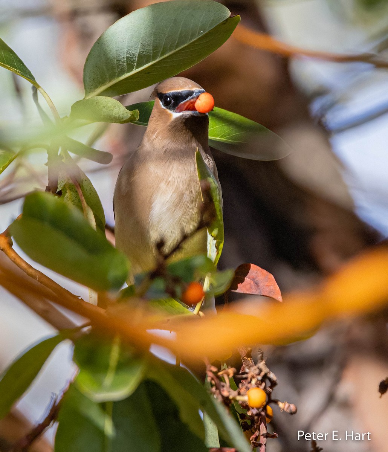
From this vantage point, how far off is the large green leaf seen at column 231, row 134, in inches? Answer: roughly 14.7 in
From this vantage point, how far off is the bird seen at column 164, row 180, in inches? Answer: roughly 15.1 in
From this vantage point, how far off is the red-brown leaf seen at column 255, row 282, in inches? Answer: roughly 12.5 in
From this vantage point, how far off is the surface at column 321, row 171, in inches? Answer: roughly 20.9 in
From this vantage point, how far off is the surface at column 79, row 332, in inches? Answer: roughly 9.9 in
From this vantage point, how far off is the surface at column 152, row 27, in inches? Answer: roughly 12.6 in
